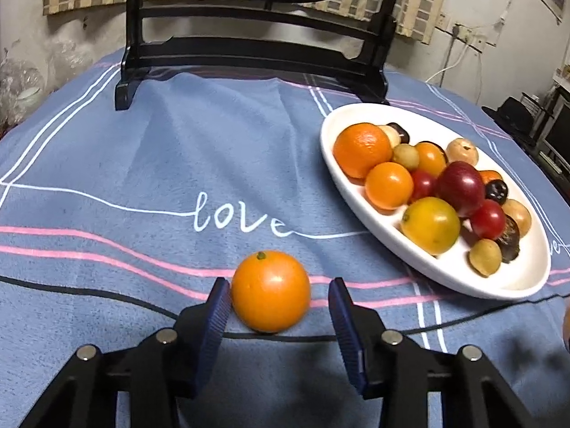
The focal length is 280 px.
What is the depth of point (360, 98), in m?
0.39
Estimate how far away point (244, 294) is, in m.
0.12
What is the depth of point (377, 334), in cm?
8.0
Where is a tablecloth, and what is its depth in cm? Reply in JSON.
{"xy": [97, 196], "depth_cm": 16.0}
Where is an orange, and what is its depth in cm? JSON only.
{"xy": [270, 291], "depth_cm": 11.3}
